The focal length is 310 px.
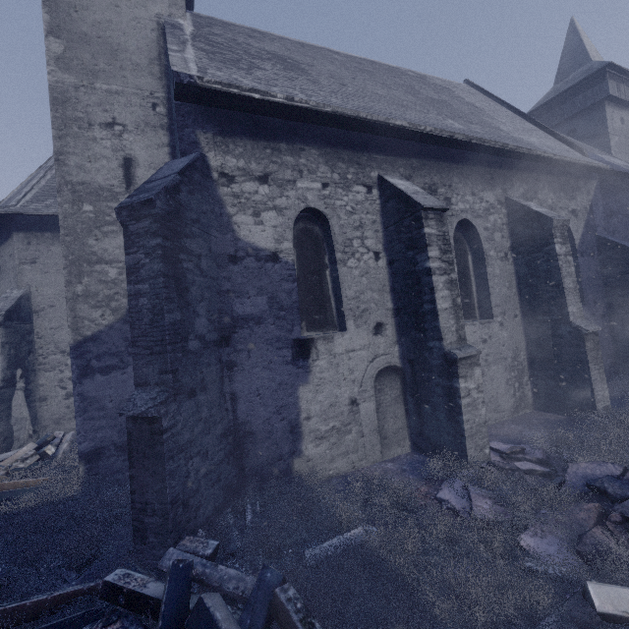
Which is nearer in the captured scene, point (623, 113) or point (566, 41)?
point (623, 113)

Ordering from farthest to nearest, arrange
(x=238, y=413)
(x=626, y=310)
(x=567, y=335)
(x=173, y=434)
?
(x=626, y=310)
(x=567, y=335)
(x=238, y=413)
(x=173, y=434)

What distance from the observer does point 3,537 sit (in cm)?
486

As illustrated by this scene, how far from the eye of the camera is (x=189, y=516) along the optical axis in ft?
14.0

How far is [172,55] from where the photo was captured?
600 cm

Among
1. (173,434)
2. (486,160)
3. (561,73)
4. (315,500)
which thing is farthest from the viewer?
(561,73)

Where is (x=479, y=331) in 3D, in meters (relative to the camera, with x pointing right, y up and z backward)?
(4.22, -0.44, -8.06)

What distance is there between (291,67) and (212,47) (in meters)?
2.04

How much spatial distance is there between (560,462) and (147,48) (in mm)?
12781

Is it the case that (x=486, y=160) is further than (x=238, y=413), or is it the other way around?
(x=486, y=160)

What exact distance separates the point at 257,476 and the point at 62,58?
986 cm

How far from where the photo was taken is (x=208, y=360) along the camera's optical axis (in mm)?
5082

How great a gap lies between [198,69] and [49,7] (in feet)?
13.3

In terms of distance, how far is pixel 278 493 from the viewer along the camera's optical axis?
5.46 m

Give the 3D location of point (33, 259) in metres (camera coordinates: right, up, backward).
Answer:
(-8.77, 1.70, -9.83)

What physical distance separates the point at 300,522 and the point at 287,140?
6749 mm

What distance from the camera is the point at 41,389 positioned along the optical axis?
9688 mm

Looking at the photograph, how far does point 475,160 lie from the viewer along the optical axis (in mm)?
8492

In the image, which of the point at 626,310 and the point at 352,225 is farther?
the point at 626,310

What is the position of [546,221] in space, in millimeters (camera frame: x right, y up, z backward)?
(5875, 2348, -7949)

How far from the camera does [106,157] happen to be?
283 inches

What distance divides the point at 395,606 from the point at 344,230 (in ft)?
19.3

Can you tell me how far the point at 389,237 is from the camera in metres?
7.01
